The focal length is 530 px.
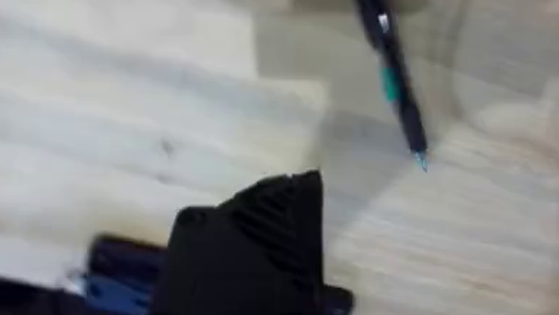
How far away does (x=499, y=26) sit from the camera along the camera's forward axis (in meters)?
0.287

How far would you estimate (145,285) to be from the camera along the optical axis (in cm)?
40.3

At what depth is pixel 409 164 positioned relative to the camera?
34.2cm

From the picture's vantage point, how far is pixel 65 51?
1.037 ft

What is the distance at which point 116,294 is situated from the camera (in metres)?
0.411

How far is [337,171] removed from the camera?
348 mm

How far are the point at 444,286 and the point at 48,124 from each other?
0.996 ft

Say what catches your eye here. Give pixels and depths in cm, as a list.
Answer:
- pen (387, 52): 29.3 cm

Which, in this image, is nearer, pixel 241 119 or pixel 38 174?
pixel 241 119

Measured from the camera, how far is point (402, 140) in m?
0.332

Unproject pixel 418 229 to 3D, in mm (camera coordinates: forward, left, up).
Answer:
(371, -100, -51)

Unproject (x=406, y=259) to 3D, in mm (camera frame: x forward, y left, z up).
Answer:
(388, -95, -76)

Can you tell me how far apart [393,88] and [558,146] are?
119 millimetres

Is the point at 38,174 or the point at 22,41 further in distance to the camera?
the point at 38,174

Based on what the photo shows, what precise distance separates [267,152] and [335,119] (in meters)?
0.050

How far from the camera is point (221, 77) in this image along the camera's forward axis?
31.8cm

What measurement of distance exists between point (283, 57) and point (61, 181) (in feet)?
0.581

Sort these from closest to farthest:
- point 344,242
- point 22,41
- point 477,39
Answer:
1. point 477,39
2. point 22,41
3. point 344,242
